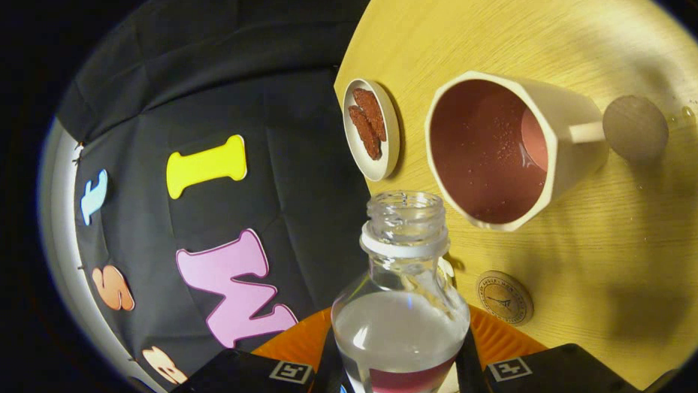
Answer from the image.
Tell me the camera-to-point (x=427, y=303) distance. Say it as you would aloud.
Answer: eight centimetres
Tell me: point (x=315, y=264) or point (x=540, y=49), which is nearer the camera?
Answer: point (x=540, y=49)
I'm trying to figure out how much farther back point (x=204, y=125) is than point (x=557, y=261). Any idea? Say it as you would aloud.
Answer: sixty centimetres
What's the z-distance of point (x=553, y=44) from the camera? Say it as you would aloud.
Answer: ten centimetres
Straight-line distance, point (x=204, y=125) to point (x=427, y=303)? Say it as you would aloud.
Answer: ninety-five centimetres
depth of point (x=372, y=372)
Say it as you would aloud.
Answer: eight centimetres
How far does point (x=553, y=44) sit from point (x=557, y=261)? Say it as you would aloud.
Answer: twenty-two centimetres
